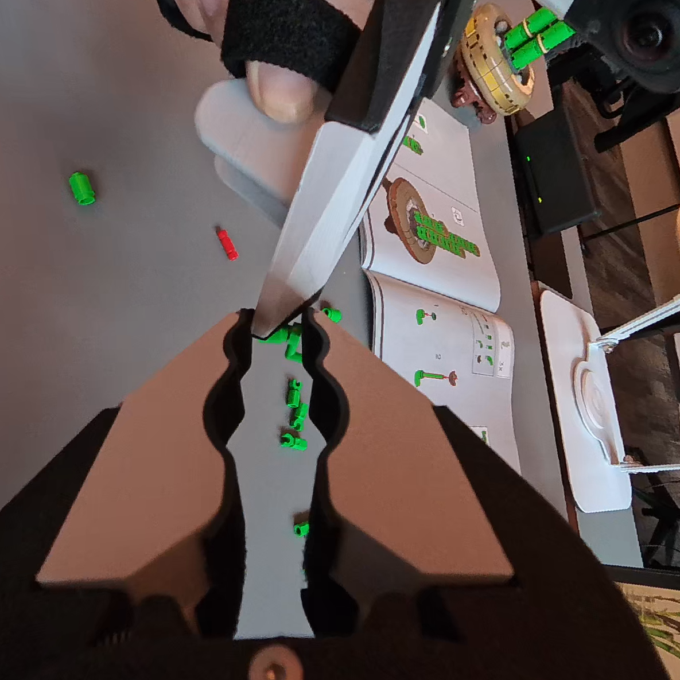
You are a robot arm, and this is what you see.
- pixel (397, 427) camera distance (mm): 91
- lens-to-pixel (344, 74) distance (mm): 125
- pixel (111, 605) depth from viewpoint (mm): 56
